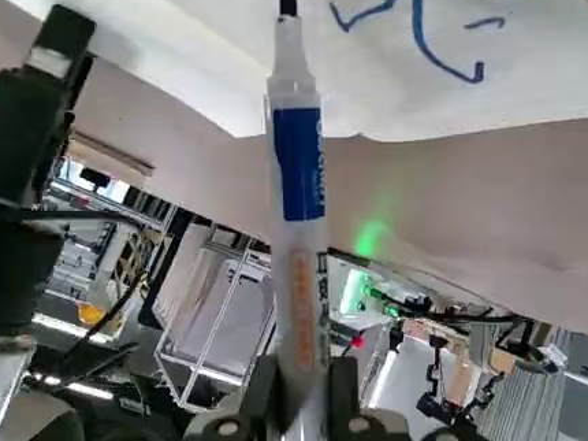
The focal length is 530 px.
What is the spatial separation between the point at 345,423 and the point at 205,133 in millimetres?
365

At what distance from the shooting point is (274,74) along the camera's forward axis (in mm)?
122

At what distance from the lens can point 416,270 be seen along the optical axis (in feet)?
2.412

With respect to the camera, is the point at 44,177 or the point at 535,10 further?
the point at 44,177

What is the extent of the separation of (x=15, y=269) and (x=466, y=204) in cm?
26.2

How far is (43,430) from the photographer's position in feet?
1.165

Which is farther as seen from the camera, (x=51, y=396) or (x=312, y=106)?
(x=51, y=396)

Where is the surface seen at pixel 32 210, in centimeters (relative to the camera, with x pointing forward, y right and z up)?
(27.7, -13.1, 0.6)

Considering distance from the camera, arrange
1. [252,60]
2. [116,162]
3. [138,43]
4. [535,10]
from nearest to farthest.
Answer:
1. [535,10]
2. [252,60]
3. [138,43]
4. [116,162]

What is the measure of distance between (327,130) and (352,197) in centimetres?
19.8

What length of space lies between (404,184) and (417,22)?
0.215 metres

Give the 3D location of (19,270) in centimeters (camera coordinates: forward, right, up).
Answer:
(28.9, -14.2, -2.6)

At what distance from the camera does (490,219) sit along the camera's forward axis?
344 mm

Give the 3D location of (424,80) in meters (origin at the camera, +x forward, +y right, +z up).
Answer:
(0.172, 0.044, 0.047)

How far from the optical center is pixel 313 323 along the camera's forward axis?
13.4cm

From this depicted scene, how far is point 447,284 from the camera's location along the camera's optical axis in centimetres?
75.5

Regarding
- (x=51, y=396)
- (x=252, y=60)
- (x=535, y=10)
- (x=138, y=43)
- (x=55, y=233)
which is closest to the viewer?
(x=535, y=10)

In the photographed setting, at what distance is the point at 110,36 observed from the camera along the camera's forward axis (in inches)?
10.93

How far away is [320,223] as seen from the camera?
0.429 feet

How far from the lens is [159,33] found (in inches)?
9.35

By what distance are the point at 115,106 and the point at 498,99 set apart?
0.398 meters

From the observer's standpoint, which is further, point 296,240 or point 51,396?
point 51,396

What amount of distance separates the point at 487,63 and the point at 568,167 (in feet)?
0.318
